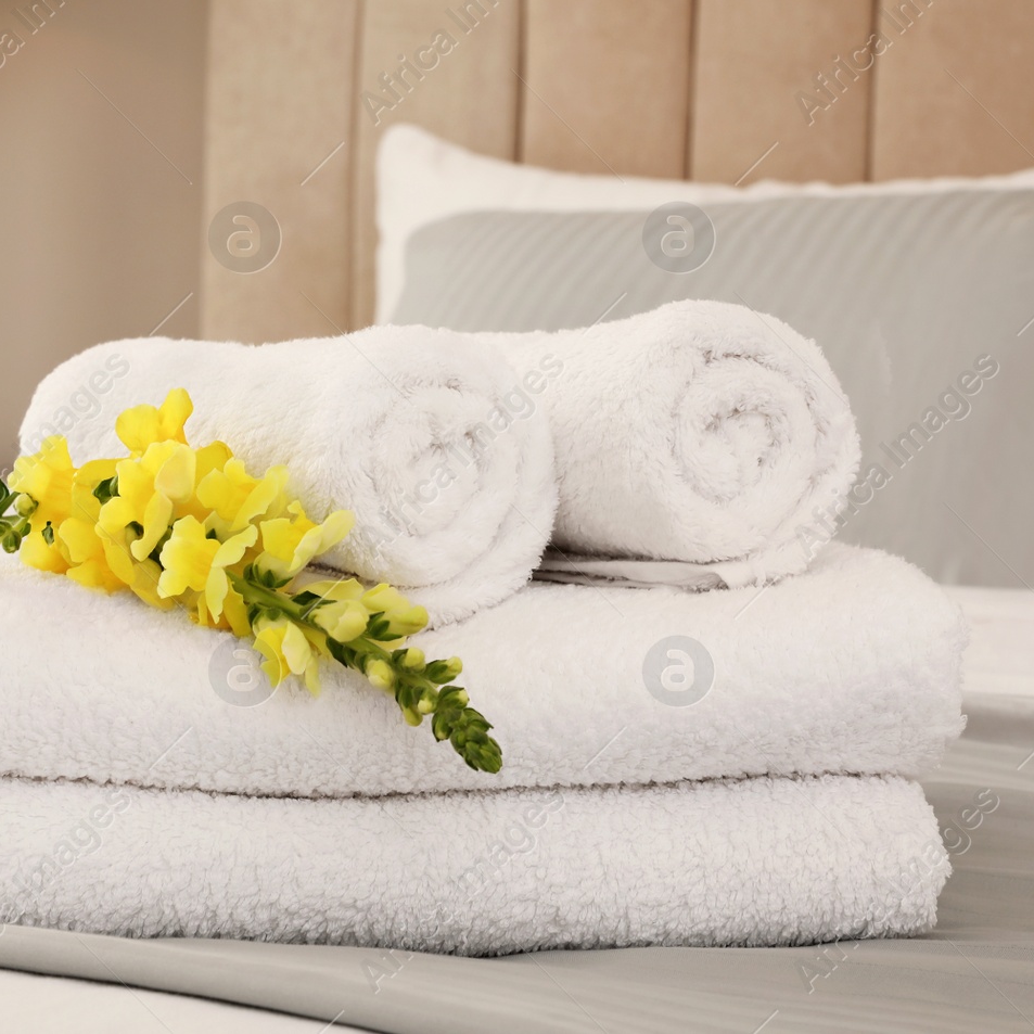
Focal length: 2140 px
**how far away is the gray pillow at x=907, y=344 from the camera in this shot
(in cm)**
115.8 centimeters

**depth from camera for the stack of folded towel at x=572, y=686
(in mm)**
707 millimeters

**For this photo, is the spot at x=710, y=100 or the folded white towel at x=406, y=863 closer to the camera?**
The folded white towel at x=406, y=863

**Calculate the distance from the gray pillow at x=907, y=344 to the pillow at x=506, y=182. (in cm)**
37.6 centimeters

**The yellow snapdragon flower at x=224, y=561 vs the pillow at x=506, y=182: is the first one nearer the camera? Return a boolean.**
True

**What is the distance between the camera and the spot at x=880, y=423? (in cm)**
113.6 centimeters

